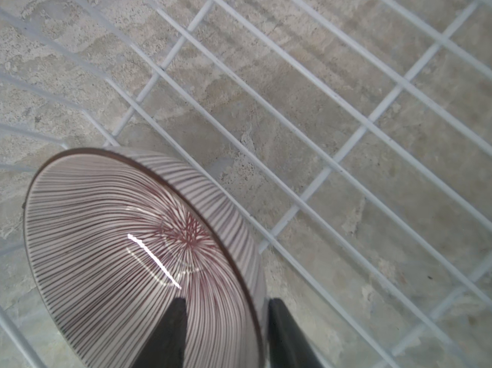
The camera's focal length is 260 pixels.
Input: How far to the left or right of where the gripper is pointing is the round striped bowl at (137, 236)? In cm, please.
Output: 4.6 cm left
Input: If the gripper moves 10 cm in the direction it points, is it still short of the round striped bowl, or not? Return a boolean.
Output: False
